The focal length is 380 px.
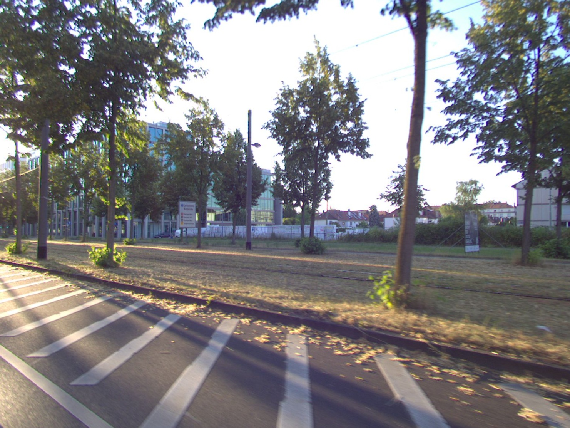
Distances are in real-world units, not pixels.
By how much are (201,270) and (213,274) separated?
5.03 feet

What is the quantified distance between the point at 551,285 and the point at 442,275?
2.59m

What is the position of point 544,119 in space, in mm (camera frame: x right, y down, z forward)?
(9166, -3244, 13770)

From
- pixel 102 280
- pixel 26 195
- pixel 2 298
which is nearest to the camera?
pixel 2 298

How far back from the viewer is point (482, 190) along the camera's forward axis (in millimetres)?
74487

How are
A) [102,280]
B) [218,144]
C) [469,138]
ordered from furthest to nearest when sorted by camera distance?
[218,144]
[469,138]
[102,280]

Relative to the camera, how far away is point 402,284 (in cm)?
936

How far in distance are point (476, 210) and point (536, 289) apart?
242ft

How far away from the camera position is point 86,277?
10.4m

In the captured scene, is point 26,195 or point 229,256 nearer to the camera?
point 229,256

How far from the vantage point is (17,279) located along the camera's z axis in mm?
11311

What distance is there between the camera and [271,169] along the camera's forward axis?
117ft

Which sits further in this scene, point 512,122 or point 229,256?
point 229,256

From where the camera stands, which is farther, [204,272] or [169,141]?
[169,141]

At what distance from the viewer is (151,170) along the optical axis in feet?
103

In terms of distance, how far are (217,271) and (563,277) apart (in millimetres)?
9884

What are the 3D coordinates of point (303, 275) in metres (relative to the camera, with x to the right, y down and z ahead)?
(0.53, 1.75, 11.19)

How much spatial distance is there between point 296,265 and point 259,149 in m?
12.2

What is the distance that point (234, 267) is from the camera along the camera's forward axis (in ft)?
44.1

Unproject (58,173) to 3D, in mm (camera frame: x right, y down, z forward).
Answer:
(-23615, -4084, 39634)

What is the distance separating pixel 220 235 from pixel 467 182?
48529 mm

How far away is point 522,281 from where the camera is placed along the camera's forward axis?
9.57m

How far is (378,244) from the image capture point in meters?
42.4
